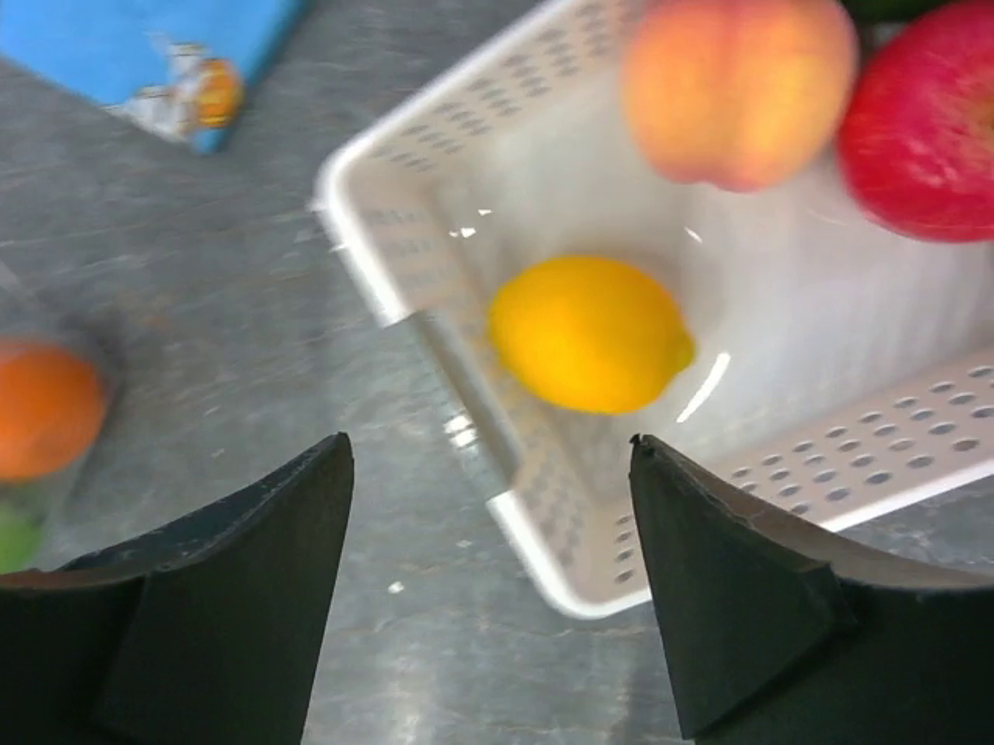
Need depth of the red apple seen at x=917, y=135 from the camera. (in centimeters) around 19.5 cm
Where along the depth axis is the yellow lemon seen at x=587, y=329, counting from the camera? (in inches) around 9.4 in
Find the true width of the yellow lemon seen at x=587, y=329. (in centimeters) around 7.5 cm
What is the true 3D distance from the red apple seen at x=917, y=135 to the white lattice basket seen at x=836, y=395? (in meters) around 0.124 m
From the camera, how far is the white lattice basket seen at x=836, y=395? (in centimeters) around 28.0 cm
